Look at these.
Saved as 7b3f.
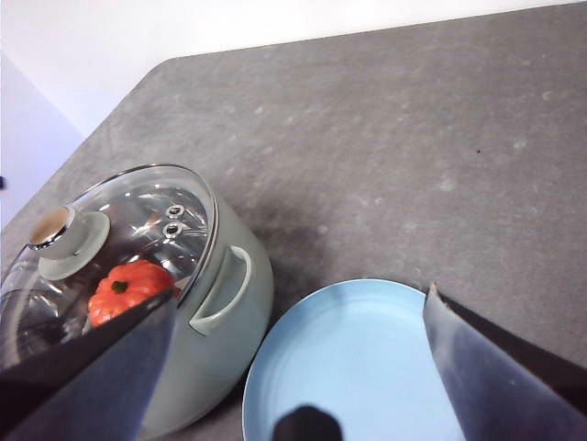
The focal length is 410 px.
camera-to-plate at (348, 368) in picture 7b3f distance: 0.37 metres
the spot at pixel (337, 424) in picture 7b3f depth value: 0.34 metres
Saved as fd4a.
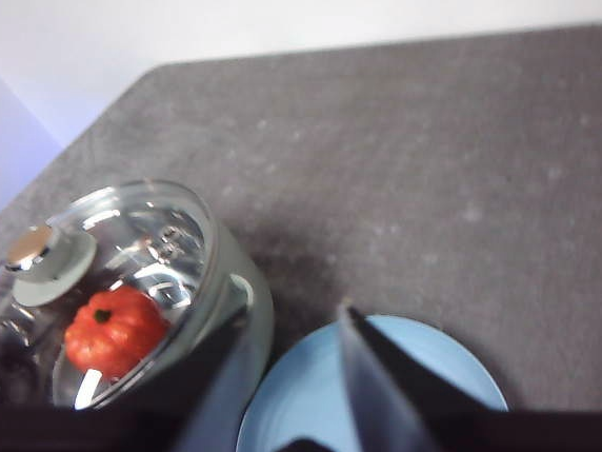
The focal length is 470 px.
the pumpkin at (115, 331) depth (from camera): 0.39 metres
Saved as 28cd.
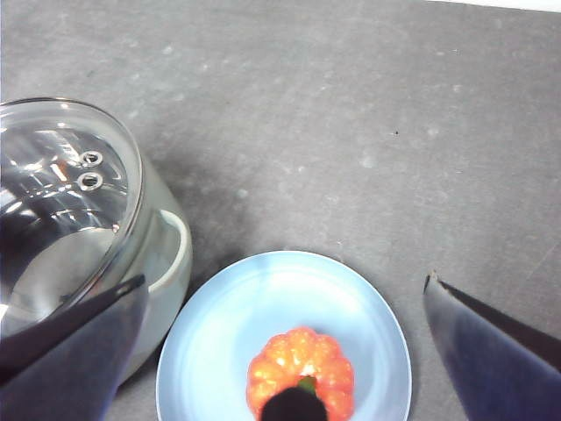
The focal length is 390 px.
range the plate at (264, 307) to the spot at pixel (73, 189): 0.21 metres
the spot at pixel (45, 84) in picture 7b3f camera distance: 1.33 metres
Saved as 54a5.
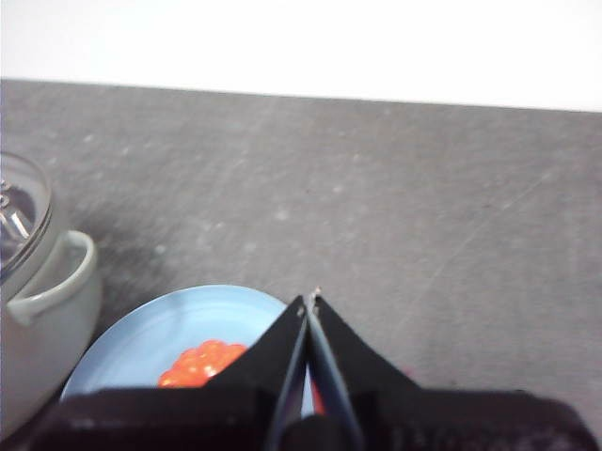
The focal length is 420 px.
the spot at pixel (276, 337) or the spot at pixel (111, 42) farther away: the spot at pixel (111, 42)
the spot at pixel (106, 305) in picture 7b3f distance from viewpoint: 0.38 metres
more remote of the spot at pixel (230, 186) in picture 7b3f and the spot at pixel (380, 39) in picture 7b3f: the spot at pixel (380, 39) in picture 7b3f
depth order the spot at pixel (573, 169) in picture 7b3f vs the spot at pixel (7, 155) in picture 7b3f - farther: the spot at pixel (7, 155) in picture 7b3f
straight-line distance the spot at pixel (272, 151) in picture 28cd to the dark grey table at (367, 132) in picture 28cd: 0.12 metres
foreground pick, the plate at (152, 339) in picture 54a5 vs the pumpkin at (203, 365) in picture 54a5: the pumpkin
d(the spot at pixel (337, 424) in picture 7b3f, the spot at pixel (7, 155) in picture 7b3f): 1.25 metres
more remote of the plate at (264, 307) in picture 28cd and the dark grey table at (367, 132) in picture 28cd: the dark grey table
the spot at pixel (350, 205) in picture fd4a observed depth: 0.53 metres
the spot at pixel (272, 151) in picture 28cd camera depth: 0.47 metres
